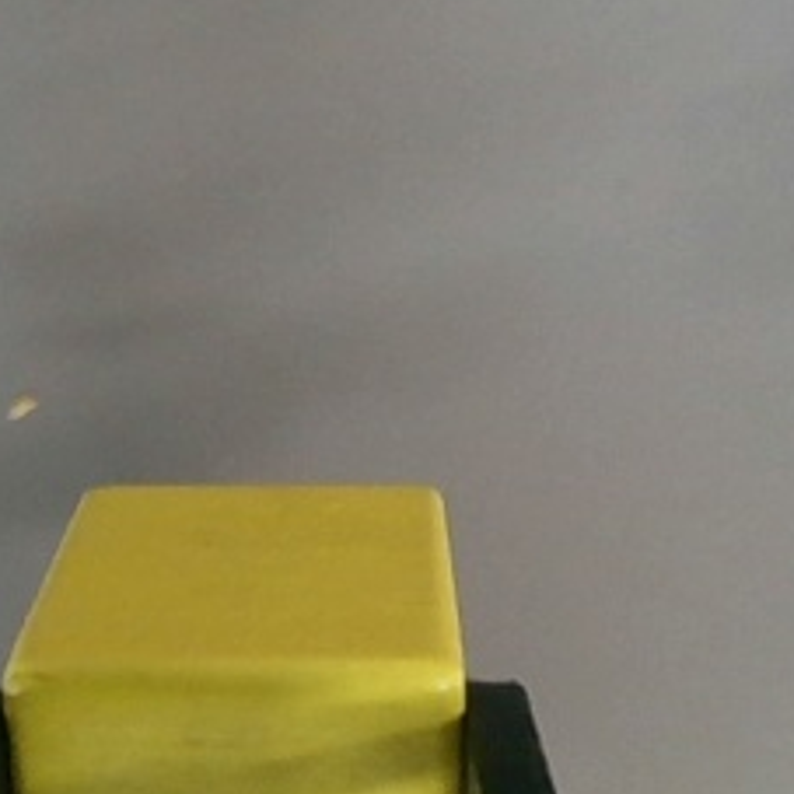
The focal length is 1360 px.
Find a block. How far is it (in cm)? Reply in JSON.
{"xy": [239, 760], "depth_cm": 14.3}
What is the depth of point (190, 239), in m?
0.339
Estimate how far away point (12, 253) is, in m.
0.343
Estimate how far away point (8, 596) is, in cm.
38.2
